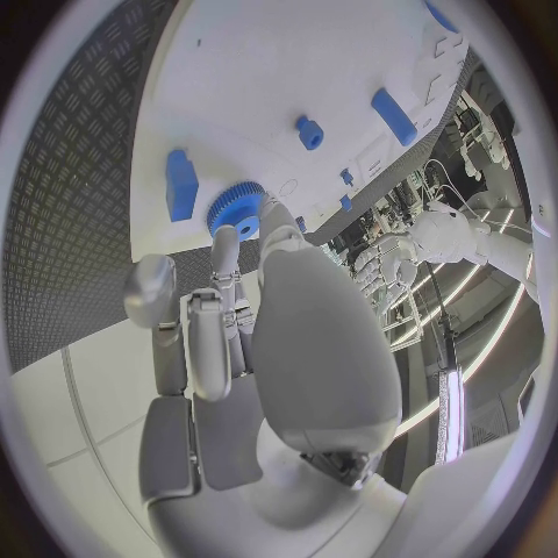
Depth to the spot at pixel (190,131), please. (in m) 0.061 meters
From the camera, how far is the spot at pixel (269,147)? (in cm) 9.9 centimeters
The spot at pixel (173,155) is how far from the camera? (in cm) 6.3 centimeters
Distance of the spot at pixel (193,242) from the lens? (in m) 0.152 meters
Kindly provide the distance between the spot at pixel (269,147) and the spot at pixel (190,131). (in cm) 5.7 centimeters
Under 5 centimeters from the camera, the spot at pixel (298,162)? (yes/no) no
